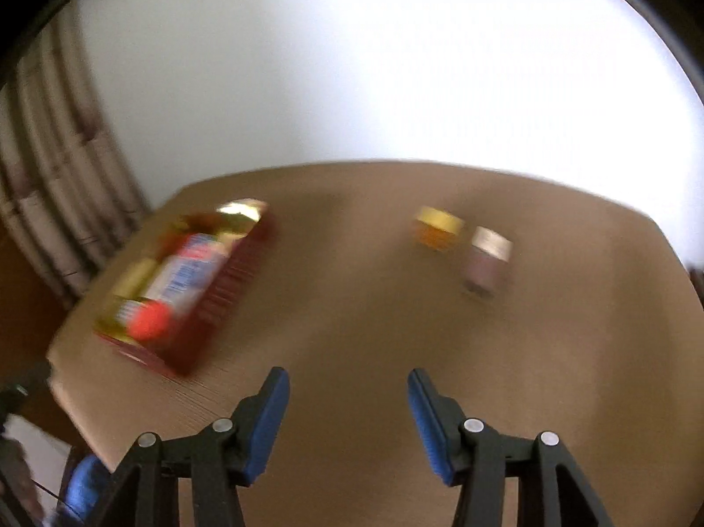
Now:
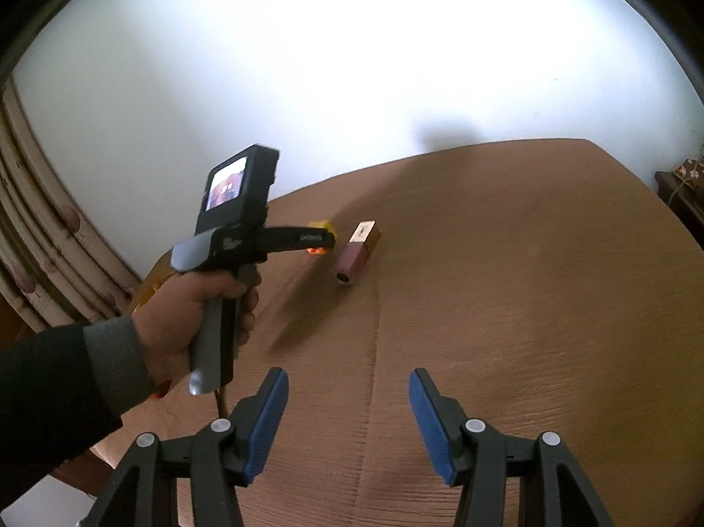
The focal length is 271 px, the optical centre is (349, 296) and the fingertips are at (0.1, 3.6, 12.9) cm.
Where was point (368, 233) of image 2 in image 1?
[505, 251]
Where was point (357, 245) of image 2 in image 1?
[492, 258]
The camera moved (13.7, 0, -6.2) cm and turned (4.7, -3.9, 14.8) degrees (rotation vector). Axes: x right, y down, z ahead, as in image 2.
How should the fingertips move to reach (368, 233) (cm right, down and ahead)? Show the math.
Match in image 1: (505, 251)
Lens distortion: too large to triangulate
Depth ≈ 30.5 cm
Right of the camera ≈ 2.1 cm
Down from the camera ≈ -7.3 cm
From the fingertips = (right, down, depth) - fingertips = (2.1, -7.3, 30.5) - (0.1, 3.6, 12.9) = (2.0, -10.9, 17.6) cm
Between the fingers? no
